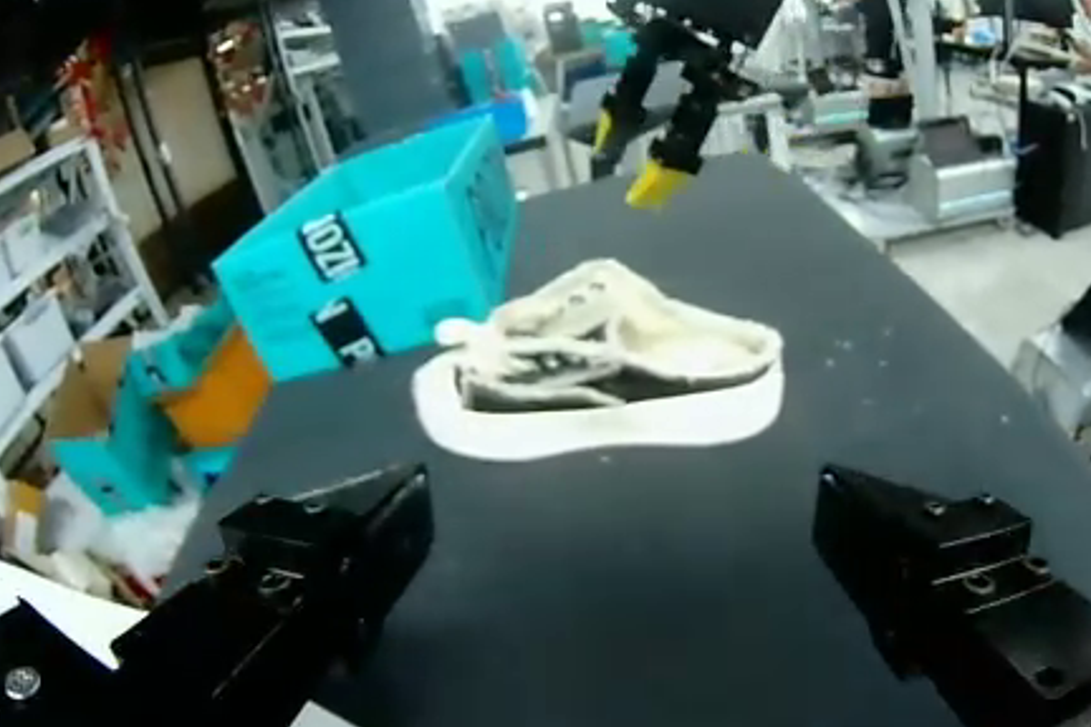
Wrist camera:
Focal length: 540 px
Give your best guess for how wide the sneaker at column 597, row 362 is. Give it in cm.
12.4 cm
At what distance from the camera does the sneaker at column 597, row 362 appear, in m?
0.306 m
